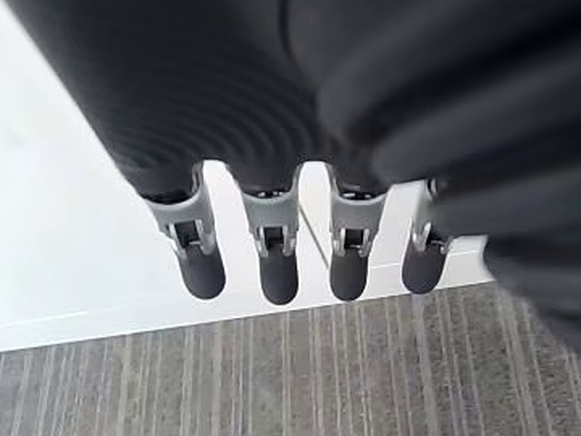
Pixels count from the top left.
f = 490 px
Q: depth of the point at (18, 425)
A: 719 millimeters
Q: The point at (142, 310) or the point at (183, 222): which one is farther away from the camera?
A: the point at (142, 310)
Q: Estimate, in the real 3D scene, the distance from the point at (204, 71) to the point at (557, 406).
A: 591 millimeters
Q: Pick the farther one: the point at (225, 15) or the point at (557, 406).
A: the point at (557, 406)
Q: Is the point at (204, 71) nearer than 100 millimeters to the camera or not?
A: yes
Q: Say whether the point at (536, 306) is located less than 36 millimeters from the camera that shot this.
A: no
